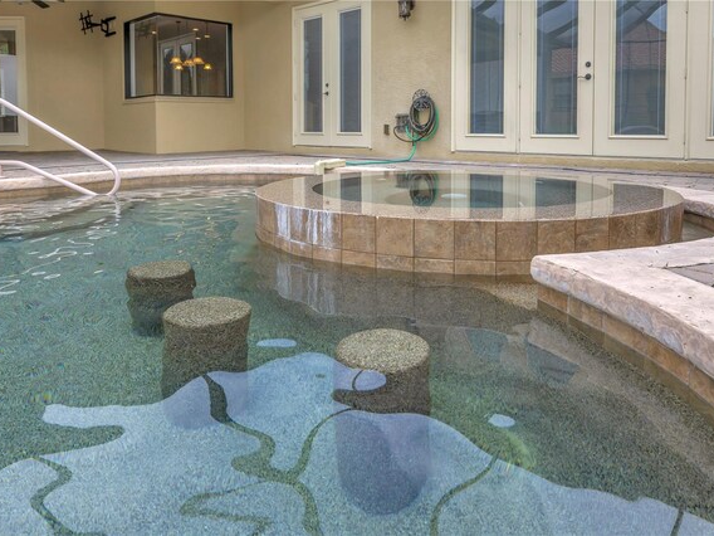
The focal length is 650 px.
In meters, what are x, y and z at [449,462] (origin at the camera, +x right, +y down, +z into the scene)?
(0.19, 0.41, 1.36)

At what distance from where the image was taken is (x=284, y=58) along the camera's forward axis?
32.7 ft

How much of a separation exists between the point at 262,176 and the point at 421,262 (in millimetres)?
4256

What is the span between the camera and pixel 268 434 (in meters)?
1.50

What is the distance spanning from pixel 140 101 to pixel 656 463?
10.3 metres

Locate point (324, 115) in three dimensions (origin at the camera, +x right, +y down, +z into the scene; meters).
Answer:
(-0.46, -2.20, 9.44)

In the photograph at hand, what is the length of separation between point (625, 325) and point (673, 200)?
179cm

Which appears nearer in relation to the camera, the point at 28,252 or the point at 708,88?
the point at 28,252

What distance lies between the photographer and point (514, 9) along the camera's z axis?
6997 millimetres

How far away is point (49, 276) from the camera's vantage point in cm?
297

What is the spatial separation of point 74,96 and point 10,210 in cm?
744

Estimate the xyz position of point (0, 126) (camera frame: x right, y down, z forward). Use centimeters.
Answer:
(-592, -235, 1095)

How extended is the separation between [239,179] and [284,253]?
369cm

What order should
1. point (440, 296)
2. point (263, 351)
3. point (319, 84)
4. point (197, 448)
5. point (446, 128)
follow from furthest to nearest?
point (319, 84) > point (446, 128) > point (440, 296) > point (263, 351) > point (197, 448)

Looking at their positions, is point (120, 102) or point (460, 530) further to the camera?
point (120, 102)

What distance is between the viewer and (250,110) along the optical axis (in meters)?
10.9

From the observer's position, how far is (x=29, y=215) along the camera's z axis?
4602mm

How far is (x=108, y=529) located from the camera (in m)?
1.15

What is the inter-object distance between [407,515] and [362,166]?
18.5 feet

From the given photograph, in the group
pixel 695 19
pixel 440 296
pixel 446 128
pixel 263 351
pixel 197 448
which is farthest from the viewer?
pixel 446 128

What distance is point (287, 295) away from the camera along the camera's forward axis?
8.75 feet

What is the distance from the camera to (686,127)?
5.92m

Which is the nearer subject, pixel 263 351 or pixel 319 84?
pixel 263 351
